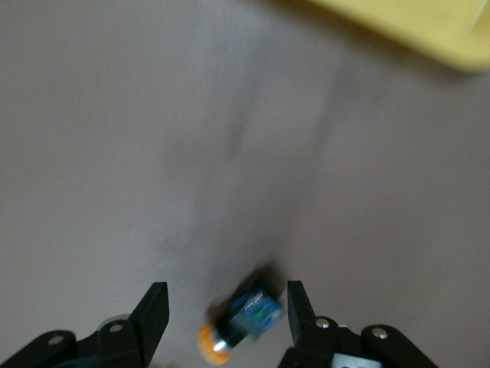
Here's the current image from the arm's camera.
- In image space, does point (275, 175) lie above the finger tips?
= yes
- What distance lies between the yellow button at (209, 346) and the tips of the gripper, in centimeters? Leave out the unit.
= 13.6
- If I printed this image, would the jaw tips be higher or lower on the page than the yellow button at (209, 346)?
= higher
